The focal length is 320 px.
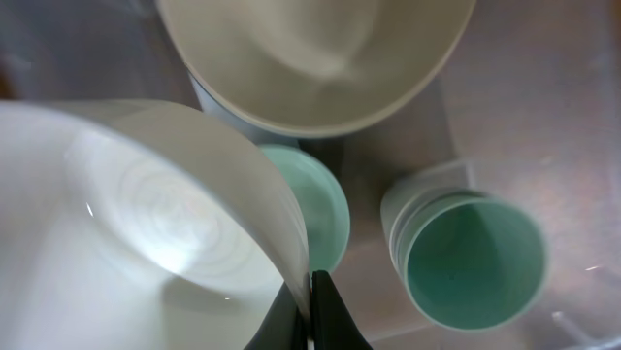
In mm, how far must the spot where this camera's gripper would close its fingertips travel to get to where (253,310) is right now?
57

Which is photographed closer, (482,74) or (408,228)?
(408,228)

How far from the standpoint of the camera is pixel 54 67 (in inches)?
11.10

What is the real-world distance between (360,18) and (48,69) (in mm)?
281

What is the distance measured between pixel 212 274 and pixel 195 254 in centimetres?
1.2

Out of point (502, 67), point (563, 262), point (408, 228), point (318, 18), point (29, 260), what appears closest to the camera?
point (29, 260)

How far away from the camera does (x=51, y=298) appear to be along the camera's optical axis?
0.409 feet

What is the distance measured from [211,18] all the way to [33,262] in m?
0.195

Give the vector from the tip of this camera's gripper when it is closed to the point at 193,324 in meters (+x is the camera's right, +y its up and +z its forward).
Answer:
(-0.052, -0.033, 0.046)

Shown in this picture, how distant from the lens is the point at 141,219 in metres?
0.133

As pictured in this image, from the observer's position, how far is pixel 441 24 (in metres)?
0.208

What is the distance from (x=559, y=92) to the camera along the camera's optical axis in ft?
0.922

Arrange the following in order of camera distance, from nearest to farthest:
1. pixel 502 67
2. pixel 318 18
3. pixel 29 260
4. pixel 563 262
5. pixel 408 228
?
1. pixel 29 260
2. pixel 408 228
3. pixel 318 18
4. pixel 502 67
5. pixel 563 262

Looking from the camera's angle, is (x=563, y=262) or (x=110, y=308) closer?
(x=110, y=308)

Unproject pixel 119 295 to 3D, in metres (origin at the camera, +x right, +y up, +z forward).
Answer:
(-0.084, -0.052, 0.137)

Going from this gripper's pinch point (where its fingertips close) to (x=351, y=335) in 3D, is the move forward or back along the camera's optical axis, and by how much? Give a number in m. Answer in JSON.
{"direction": "back", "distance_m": 0.036}

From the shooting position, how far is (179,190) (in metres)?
0.124

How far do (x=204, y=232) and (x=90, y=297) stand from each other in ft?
0.182

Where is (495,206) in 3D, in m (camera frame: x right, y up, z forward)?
(0.107, -0.018, 0.182)

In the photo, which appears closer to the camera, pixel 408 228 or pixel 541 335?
pixel 408 228

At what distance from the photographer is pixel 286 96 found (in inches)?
10.00

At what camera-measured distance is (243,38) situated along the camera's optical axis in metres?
0.256

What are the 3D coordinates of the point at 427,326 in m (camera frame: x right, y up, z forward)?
(0.119, -0.154, 0.321)

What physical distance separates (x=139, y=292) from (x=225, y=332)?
4.3 cm

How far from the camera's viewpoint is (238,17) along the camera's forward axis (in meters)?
0.253

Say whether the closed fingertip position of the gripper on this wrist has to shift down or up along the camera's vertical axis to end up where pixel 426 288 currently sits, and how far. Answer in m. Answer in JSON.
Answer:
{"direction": "down", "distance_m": 0.042}
